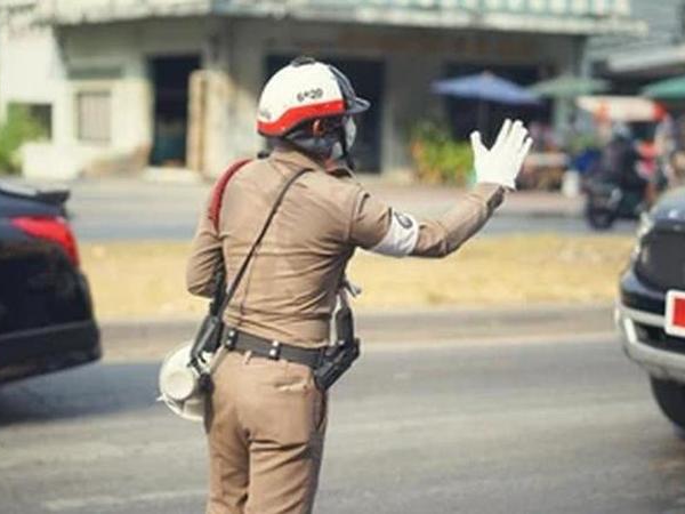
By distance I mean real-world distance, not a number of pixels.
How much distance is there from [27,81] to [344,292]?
1496 inches

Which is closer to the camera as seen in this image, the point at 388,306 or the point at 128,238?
the point at 388,306

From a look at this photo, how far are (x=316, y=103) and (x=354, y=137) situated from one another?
24cm

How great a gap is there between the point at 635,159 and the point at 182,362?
1968 centimetres

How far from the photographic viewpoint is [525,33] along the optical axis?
37.8 metres

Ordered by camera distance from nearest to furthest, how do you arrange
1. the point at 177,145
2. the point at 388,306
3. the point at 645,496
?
1. the point at 645,496
2. the point at 388,306
3. the point at 177,145

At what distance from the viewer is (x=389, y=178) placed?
36.8 m

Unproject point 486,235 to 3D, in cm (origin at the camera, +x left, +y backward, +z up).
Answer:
(-182, -2074, 27)

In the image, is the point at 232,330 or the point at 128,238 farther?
the point at 128,238

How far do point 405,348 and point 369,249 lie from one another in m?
7.34

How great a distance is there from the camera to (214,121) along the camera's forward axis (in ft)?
114

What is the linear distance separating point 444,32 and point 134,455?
29.9 m

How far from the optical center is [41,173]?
38.6m

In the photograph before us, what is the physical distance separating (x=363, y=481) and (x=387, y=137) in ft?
97.9

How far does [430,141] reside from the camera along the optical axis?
1424 inches

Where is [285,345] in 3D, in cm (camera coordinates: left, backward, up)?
(15, -435, -23)

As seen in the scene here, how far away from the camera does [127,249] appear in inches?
676

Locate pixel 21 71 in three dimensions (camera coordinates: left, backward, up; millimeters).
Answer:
(8127, -41509, 4691)

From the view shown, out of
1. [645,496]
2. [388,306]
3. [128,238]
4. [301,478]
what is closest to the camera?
[301,478]

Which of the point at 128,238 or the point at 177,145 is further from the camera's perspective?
the point at 177,145

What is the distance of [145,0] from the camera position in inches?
1346

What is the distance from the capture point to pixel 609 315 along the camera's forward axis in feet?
44.1

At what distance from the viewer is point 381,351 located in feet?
37.8
